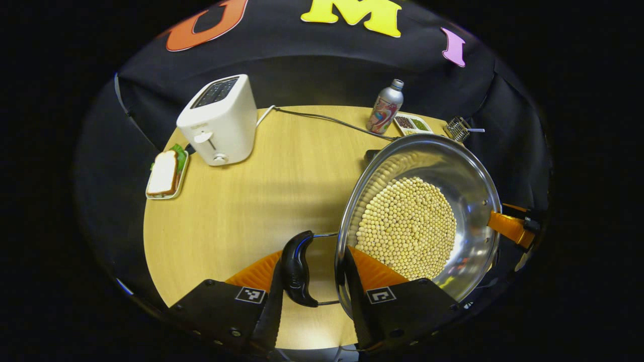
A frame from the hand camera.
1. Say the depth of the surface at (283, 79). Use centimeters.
Approx. 31.0 cm
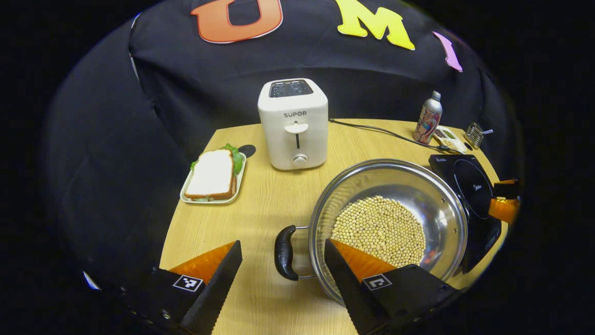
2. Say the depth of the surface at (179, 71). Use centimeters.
Approx. 35.5 cm
